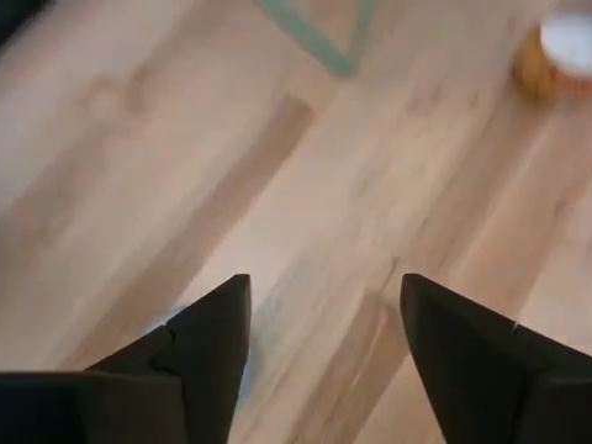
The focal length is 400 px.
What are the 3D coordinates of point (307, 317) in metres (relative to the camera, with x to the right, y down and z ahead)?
(0.007, 0.056, 0.233)

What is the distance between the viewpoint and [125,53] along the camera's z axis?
29.0cm

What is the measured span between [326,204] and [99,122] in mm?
163

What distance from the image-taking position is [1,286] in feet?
0.749

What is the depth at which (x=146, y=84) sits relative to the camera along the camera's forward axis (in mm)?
283

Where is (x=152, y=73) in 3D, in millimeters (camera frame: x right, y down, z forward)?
(-103, -107, 286)

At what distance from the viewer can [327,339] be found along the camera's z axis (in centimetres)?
22.9

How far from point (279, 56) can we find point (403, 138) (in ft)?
0.365

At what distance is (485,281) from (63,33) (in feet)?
1.115

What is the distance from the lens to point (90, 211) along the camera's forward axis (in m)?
0.247

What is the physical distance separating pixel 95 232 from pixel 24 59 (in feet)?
0.478

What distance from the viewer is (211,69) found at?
0.956 ft

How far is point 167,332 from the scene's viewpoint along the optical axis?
71mm

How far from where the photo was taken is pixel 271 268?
9.52 inches

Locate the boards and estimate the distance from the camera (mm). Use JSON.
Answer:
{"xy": [326, 327], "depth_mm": 232}
